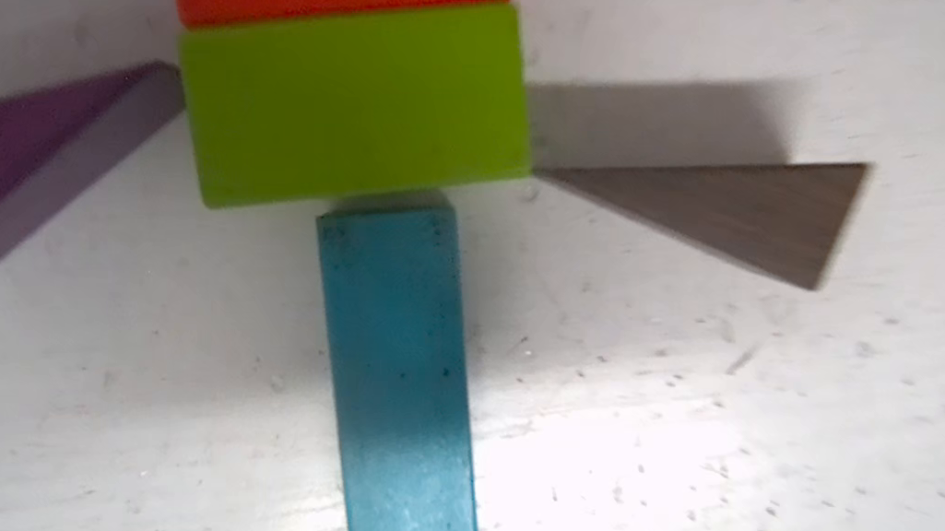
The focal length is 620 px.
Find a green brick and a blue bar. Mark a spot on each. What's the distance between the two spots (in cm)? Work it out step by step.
Green brick: pixel (365, 102), depth: about 11.2 cm
Blue bar: pixel (390, 256), depth: about 13.2 cm
Difference in the image plane: about 2.5 cm
Depth difference = 13.2 - 11.2 = 2.0 cm
Straight-line distance = sqrt(difference in the image plane^2 + depth difference^2) = sqrt(2.5^2 + 2.0^2) = 3.2 cm
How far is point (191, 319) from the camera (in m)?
0.145
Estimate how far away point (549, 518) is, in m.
0.160
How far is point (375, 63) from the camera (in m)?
0.111
